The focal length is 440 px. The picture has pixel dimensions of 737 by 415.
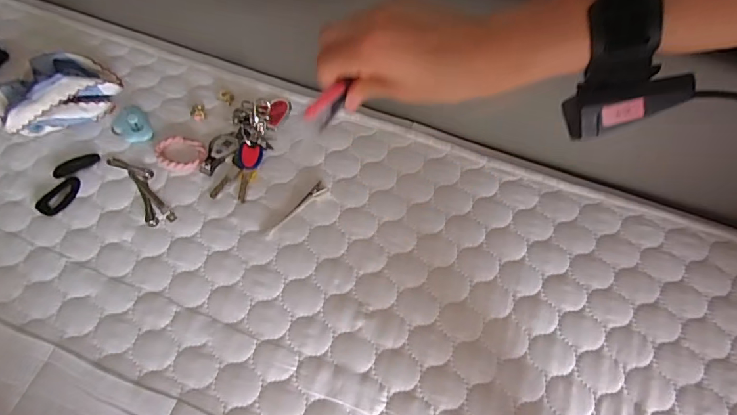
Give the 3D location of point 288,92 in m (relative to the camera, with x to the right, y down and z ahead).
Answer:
(-0.100, -0.145, 0.547)

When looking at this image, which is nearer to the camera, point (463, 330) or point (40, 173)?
point (463, 330)

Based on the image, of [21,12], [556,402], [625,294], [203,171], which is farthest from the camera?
[21,12]

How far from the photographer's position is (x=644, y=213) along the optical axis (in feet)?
1.534

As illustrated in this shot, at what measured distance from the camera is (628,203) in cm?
47.4

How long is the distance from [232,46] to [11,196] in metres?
0.300

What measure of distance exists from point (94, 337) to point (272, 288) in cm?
17.2

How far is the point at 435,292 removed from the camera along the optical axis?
17.06 inches

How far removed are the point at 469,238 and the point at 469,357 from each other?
0.121 meters

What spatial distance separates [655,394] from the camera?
0.388 m

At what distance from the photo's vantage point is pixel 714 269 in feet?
1.435

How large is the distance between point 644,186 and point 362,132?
32.5 centimetres

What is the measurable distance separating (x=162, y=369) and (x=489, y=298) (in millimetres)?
316

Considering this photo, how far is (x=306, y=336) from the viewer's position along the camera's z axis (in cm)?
41.5

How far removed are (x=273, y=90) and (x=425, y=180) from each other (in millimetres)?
225

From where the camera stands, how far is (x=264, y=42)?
0.522 m

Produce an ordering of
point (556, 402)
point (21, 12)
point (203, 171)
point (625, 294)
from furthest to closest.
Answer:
point (21, 12), point (203, 171), point (625, 294), point (556, 402)

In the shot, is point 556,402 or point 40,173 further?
point 40,173

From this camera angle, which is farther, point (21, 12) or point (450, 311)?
point (21, 12)

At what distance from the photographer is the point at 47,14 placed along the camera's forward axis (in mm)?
603

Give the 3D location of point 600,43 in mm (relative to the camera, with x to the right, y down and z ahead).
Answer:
(136, -96, 255)

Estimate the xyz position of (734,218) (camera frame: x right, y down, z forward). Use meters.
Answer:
(0.395, 0.012, 0.471)

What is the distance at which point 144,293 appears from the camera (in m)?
0.434
